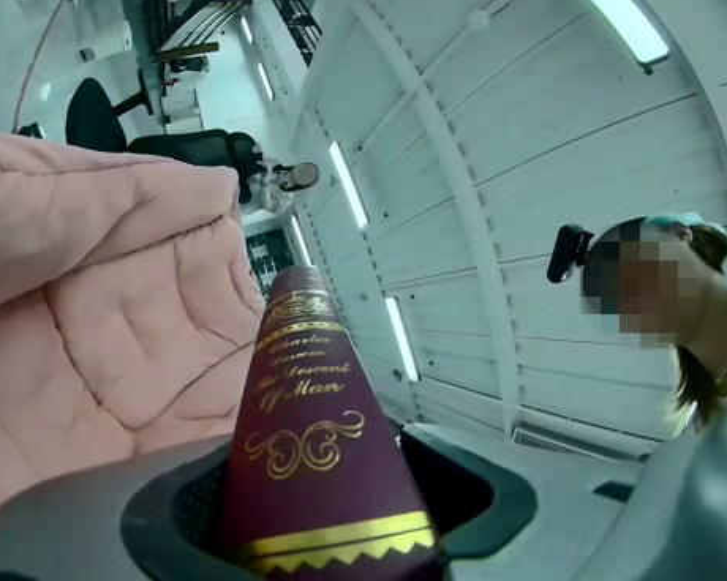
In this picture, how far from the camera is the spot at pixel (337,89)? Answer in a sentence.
The depth of the spot at pixel (337,89) is 3.03 m.
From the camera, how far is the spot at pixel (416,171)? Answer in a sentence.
The spot at pixel (416,171) lies at roughly 2.57 m from the camera.
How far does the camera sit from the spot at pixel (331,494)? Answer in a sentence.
In this image, the depth of the spot at pixel (331,494) is roughly 0.06 m.
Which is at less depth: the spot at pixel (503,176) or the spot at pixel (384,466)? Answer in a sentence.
When the spot at pixel (503,176) and the spot at pixel (384,466) are compared by distance to the camera, the closer is the spot at pixel (384,466).
